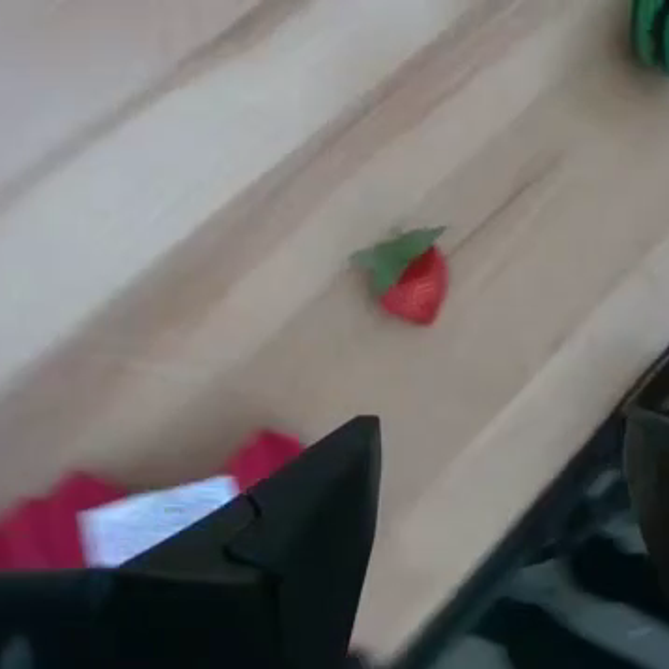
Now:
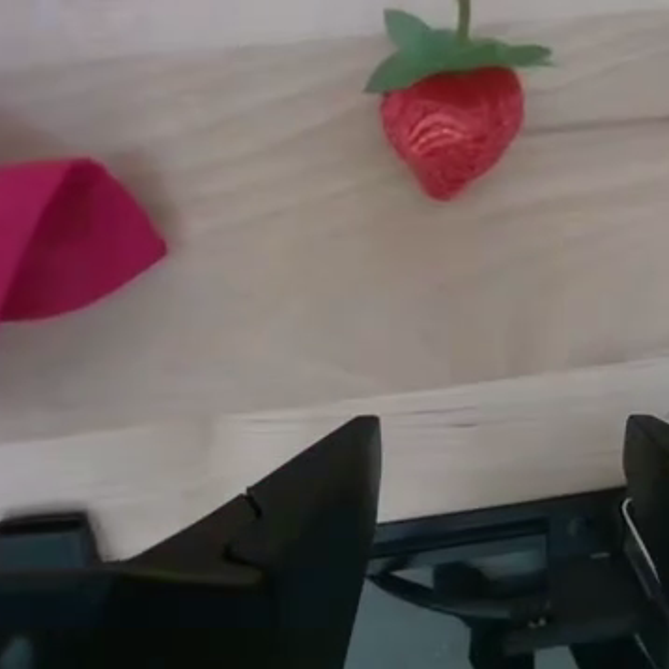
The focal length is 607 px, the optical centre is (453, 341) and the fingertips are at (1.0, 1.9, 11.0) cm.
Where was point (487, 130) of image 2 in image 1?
[443, 276]
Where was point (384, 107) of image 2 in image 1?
[386, 299]
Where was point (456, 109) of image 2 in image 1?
[424, 277]
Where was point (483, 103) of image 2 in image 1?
[434, 266]
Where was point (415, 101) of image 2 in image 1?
[403, 286]
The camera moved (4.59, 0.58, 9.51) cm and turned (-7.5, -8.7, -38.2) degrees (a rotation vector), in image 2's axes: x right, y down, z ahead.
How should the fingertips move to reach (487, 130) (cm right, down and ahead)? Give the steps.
Same point in image 1: (443, 276)
Lens distortion: small
Without the rotation = (443, 276) rotated by (7.5, 8.7, 38.2) degrees = (600, 237)
Shift in x = 600 − 487 = 113 px
Pixels from centre = 600 − 453 = 147 px
Depth = (focal length × move right − pixels from centre × move ahead) ÷ shift = (607 × 4.59 − 147 × 9.51) ÷ 113 = (2786.13 − 1397.97) ÷ 113 = 1388.16 ÷ 113 = 12.3 cm
Right of the camera = (x − centre x) × depth ÷ focal length = (487 − 453) × 12.3 ÷ 607 = 0.7 cm
Down from the camera = (y − centre y) × depth ÷ focal length = (130 − 341) × 12.3 ÷ 607 = -4.3 cm
Offset = (right, down, depth) − fingertips = (0.7, -4.3, 12.3) − (1.0, 1.9, 11.0) = (-0.3, -6.2, 1.3) cm
Between the fingers? no
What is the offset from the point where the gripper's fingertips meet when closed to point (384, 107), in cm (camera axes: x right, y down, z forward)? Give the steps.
Same point in image 1: (386, 299)
Lens distortion: small
Without the rotation = (386, 299) rotated by (7.5, 8.7, 38.2) degrees = (538, 220)
Shift in x = 538 − 384 = 154 px
Pixels from centre = 538 − 453 = 85 px
Depth = (focal length × move right − pixels from centre × move ahead) ÷ shift = (607 × 4.59 − 85 × 9.51) ÷ 154 = (2786.13 − 808.35) ÷ 154 = 1977.78 ÷ 154 = 12.8 cm
Right of the camera = (x − centre x) × depth ÷ focal length = (384 − 453) × 12.8 ÷ 607 = -1.5 cm
Down from the camera = (y − centre y) × depth ÷ focal length = (107 − 341) × 12.8 ÷ 607 = -4.9 cm
Offset = (right, down, depth) − fingertips = (-1.5, -4.9, 12.8) − (1.0, 1.9, 11.0) = (-2.5, -6.8, 1.8) cm
Between the fingers? no
